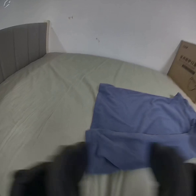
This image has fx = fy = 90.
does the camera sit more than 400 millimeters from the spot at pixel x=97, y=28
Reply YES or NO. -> YES
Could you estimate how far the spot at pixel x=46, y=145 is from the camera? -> 216 millimeters
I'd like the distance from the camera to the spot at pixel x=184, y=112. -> 354 millimeters
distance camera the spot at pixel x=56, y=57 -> 805 millimeters
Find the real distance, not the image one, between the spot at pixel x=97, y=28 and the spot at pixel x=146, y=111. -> 910 millimeters
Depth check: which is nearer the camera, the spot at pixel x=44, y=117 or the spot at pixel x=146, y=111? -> The spot at pixel x=44, y=117
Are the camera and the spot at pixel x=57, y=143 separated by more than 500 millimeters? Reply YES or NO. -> NO
